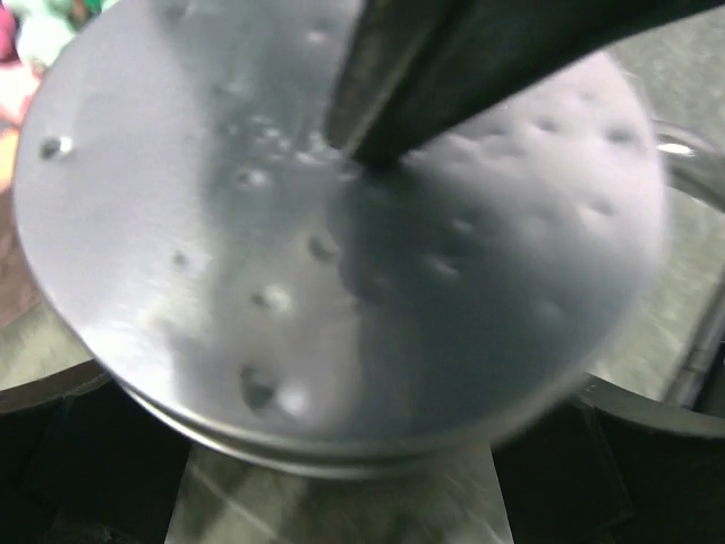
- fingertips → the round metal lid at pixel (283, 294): 9.4 cm.
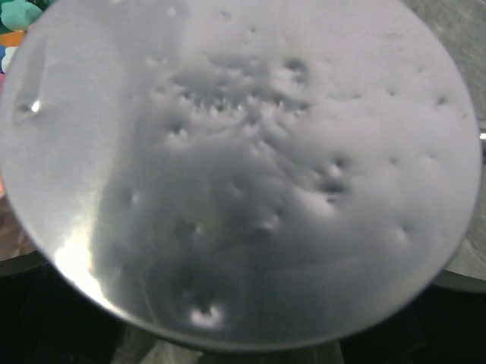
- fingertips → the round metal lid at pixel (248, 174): 9.4 cm.
